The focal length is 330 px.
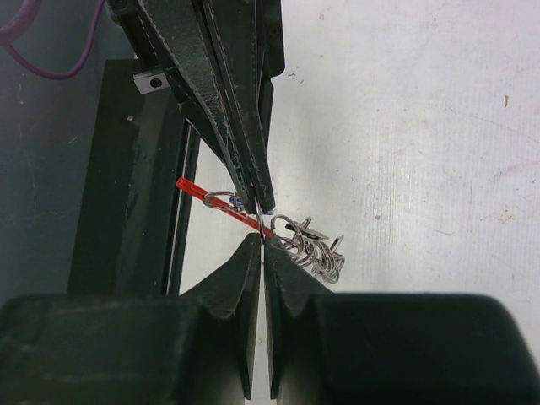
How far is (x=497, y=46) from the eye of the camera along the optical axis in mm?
363

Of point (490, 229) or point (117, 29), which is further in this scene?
point (117, 29)

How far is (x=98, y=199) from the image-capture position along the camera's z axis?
0.442 metres

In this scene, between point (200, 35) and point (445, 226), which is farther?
point (445, 226)

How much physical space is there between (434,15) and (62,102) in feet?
1.658

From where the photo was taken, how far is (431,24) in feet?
1.252

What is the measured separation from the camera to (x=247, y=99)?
0.406ft

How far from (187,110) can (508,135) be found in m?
0.348

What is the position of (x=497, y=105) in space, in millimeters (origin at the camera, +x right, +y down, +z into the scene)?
(248, -104, 356)

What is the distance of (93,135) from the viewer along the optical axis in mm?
457

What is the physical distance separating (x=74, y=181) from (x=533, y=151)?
1.822ft

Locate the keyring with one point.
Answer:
(221,207)

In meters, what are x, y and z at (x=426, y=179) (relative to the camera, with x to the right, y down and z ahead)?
(0.173, -0.024, 0.361)

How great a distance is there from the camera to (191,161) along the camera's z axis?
1.401 ft

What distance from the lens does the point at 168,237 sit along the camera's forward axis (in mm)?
418

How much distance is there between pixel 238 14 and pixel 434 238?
1.043 feet

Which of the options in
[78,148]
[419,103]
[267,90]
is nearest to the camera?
[267,90]

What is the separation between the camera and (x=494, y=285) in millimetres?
334
